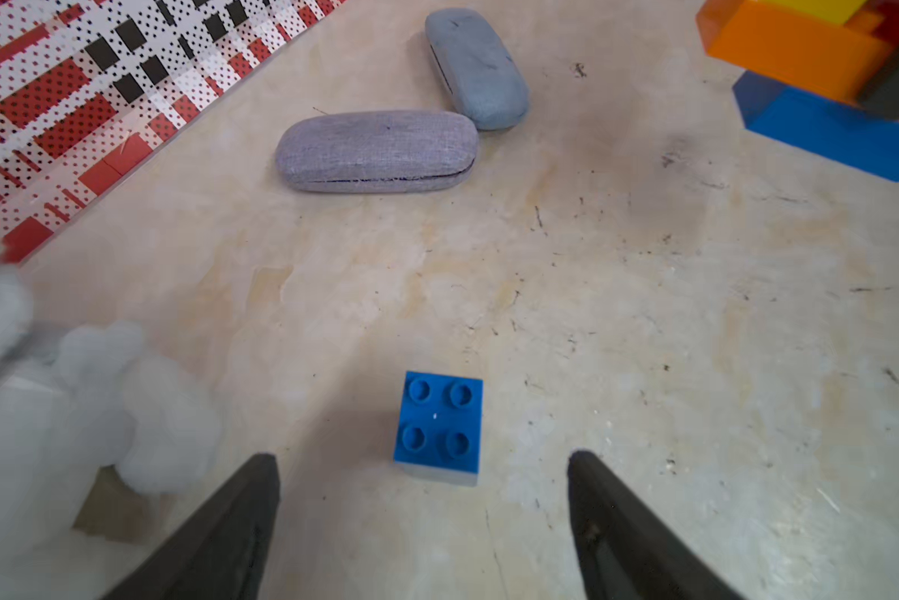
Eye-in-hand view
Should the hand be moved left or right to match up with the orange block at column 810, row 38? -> right
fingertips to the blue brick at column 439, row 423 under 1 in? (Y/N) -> N
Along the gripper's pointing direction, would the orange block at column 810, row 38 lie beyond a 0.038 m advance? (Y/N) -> Y
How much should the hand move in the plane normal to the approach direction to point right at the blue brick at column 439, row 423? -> right 0.3 in, then down 1.2 in
